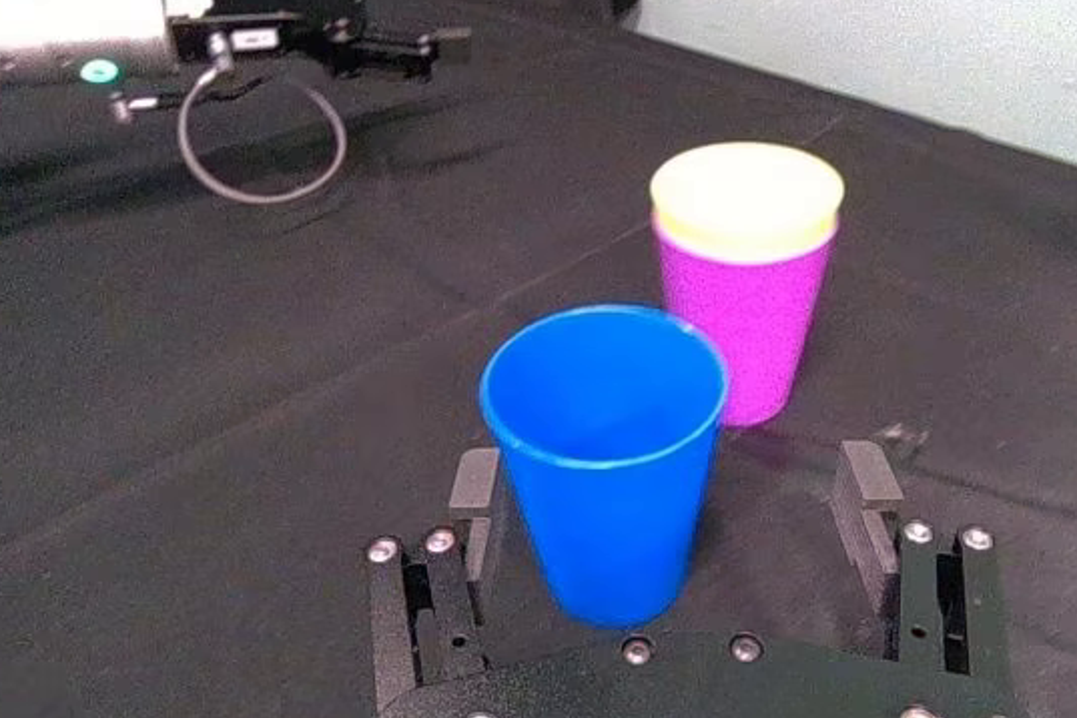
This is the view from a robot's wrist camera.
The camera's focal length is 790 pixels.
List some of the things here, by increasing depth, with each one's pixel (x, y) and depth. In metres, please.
blue plastic cup: [602, 420], 0.251 m
yellow cup: [739, 203], 0.257 m
purple cup: [759, 317], 0.265 m

